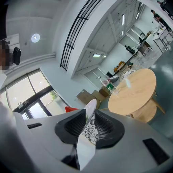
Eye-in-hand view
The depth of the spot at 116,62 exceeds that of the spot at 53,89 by 2.40 metres.
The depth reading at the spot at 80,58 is 2.22 metres.
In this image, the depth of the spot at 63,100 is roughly 2.45 metres.
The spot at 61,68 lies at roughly 3.17 metres from the camera.
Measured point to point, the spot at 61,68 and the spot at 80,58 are 1.66 metres apart.
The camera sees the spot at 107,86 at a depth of 0.58 metres.
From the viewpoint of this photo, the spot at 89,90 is 3.29 metres away.
